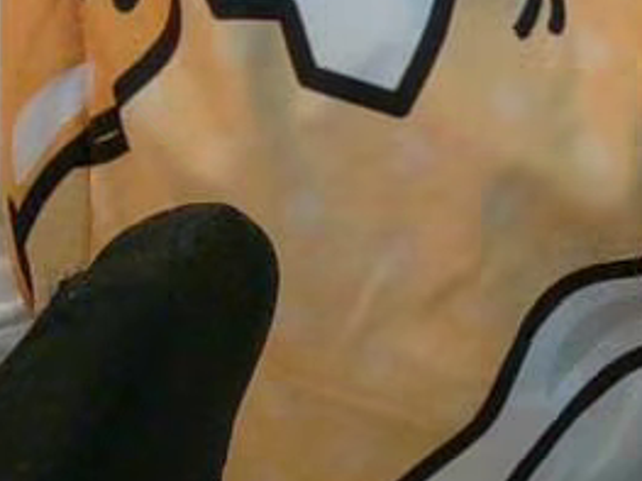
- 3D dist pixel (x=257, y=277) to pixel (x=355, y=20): 16 centimeters
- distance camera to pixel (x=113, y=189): 27 centimeters
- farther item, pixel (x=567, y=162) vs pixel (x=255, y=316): Pixel (x=567, y=162)
